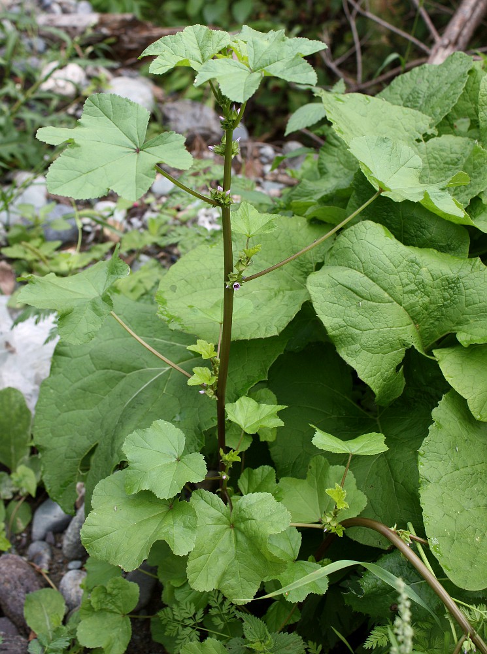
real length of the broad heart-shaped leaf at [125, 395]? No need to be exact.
36cm
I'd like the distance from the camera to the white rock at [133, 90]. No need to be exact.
218cm
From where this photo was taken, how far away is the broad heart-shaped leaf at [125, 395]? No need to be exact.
109cm
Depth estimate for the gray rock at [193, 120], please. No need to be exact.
216cm
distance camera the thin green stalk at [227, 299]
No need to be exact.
91cm
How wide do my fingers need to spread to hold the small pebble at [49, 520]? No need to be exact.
5cm
